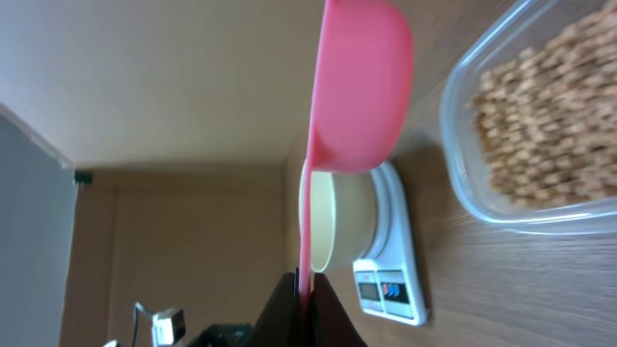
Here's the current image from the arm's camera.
How far is the spot at pixel (234, 174) from the spot at pixel (476, 153)? (Unit: cm) Leave out the unit.
Answer:
108.0
Depth to the spot at pixel (497, 89), please. (Unit: cm) Leave out the unit.
Answer:
20.7
What is the distance between the spot at pixel (549, 255) and the spot at pixel (541, 75), measured point to point? (Unit: cm) Leave out the unit.
Answer:
12.4
what is distance of the spot at pixel (476, 153) to the camera
(Unit: cm) Leave out the unit.
Answer:
20.8
Which object lies further away from the lens, the spot at pixel (549, 255) or the spot at pixel (234, 174)?
Answer:
spot at pixel (234, 174)
Estimate depth: the spot at pixel (92, 18). (Unit: cm) Leave out the unit.
Answer:
51.4
What distance separates the spot at pixel (254, 320) from the camera? (Unit: cm) Leave out the unit.
Answer:
109.4
